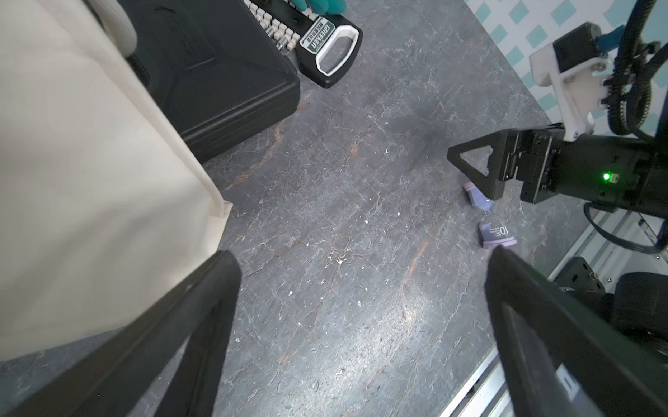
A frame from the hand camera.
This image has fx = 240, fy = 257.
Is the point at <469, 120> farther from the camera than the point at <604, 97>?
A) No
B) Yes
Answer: B) Yes
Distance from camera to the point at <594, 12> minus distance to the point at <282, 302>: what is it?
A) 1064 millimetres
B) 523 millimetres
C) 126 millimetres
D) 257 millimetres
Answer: C) 126 millimetres
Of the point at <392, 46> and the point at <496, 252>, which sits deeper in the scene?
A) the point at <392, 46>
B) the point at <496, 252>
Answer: A) the point at <392, 46>
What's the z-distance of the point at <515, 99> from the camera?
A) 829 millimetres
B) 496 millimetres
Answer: B) 496 millimetres
